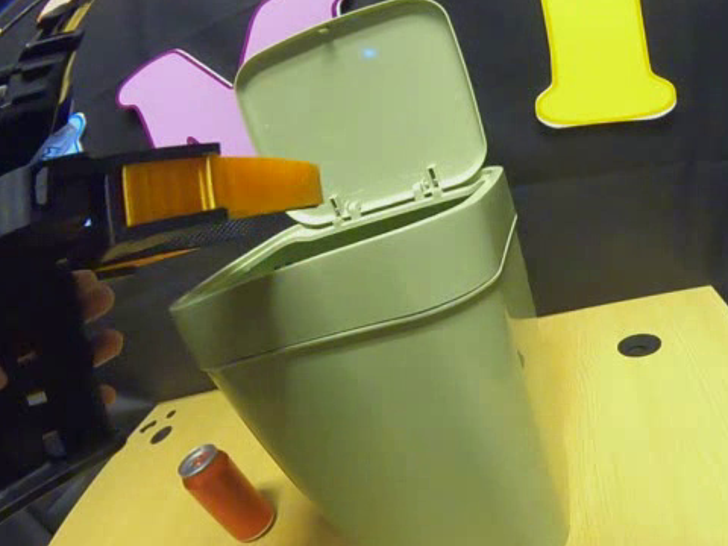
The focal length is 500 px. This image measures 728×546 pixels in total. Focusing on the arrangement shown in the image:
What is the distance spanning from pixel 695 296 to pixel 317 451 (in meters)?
0.560

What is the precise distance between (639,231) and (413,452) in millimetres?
449

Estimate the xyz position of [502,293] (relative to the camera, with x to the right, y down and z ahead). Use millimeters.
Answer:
(74, 12, 253)

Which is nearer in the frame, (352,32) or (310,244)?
(352,32)

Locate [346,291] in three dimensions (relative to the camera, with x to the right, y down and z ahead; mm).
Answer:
(-8, 10, 231)

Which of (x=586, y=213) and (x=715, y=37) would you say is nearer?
(x=715, y=37)

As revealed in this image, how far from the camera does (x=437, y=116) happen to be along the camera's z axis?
14.56 inches

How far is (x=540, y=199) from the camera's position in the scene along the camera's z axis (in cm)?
55.1

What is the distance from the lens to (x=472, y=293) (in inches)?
8.99

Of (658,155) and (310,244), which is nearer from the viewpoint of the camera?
(310,244)

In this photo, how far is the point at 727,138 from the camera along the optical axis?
0.437 m

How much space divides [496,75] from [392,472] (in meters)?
0.458

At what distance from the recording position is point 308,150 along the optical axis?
0.415 m

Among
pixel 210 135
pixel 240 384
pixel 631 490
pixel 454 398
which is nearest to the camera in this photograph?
pixel 454 398

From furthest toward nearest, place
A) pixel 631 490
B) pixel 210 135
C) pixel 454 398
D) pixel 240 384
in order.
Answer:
pixel 210 135 > pixel 631 490 > pixel 240 384 > pixel 454 398

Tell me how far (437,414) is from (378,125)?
26.4 centimetres

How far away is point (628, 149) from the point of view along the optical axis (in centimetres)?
48.7

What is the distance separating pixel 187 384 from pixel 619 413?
2.726 feet

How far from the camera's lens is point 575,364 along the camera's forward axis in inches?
20.48

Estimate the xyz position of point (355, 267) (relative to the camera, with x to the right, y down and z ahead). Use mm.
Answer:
(-4, -3, 226)

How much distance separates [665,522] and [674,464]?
7.1 centimetres

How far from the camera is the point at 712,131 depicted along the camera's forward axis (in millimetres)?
440

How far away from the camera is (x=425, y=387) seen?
244 millimetres
